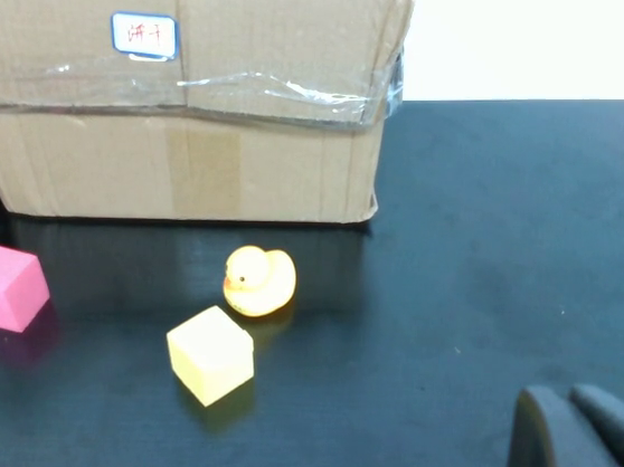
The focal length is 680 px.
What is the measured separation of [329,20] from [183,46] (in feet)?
0.292

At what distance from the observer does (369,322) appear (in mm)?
453

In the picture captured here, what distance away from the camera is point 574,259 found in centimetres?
51.2

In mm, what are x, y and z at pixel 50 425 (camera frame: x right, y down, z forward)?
(-148, 109, 381)

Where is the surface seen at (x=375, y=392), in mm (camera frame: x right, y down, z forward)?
(38, 97, 409)

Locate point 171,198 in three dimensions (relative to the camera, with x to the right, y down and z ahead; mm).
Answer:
(-105, -26, 504)

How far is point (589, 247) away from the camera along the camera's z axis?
1.719 feet

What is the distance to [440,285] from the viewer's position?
0.484 meters

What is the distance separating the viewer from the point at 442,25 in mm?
660

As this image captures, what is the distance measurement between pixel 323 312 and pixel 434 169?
20.0 cm

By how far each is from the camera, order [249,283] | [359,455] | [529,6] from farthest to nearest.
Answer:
[529,6], [249,283], [359,455]

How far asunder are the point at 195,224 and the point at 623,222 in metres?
0.337

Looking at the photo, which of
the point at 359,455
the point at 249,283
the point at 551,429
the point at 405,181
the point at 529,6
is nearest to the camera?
the point at 551,429

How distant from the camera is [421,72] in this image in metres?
0.687

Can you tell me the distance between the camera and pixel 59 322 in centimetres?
44.0

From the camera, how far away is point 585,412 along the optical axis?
103 mm

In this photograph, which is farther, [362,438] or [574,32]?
[574,32]

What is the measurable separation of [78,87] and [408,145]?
0.301 meters

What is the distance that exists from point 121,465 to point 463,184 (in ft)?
1.171

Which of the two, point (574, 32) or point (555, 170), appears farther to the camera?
point (574, 32)

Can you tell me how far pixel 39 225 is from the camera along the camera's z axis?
0.513m

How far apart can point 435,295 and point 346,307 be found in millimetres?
65

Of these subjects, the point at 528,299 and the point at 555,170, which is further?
the point at 555,170
